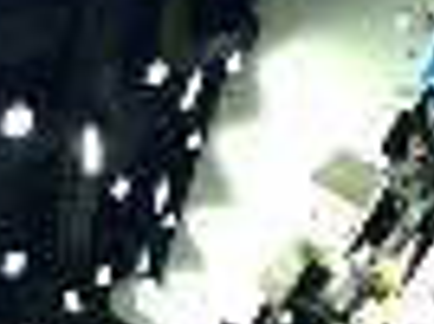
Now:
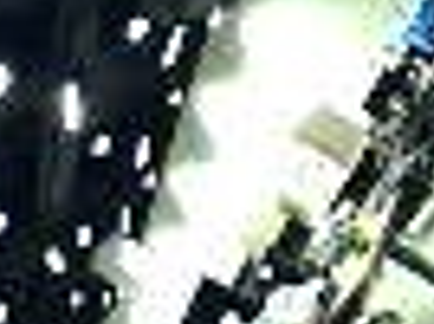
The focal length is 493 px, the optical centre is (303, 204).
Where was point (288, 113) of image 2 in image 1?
[306, 156]
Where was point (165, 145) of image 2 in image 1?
[183, 187]
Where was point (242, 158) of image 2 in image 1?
[261, 201]
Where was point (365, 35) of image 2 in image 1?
[383, 79]
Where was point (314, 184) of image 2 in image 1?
[332, 228]
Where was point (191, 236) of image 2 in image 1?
[209, 279]
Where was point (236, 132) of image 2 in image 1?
[254, 175]
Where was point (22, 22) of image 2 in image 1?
[42, 65]
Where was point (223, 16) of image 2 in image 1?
[241, 60]
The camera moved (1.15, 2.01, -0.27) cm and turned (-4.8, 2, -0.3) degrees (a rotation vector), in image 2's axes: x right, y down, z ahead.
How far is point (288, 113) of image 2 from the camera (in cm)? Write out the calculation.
Same point in image 1: (306, 156)
Lens distortion: small
Without the rotation = (306, 156) rotated by (4.8, -2, 0.3) degrees = (289, 114)
Parallax in x = 289 − 288 = 1 px, too small to triangulate
Depth by eye ≈ 665.6 cm
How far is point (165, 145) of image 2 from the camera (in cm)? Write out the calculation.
Same point in image 1: (183, 187)
Lens distortion: small
Without the rotation = (183, 187) rotated by (4.8, -2, 0.3) degrees = (164, 144)
Parallax in x = 164 − 165 = -1 px, too small to triangulate
Depth by eye ≈ 764.1 cm
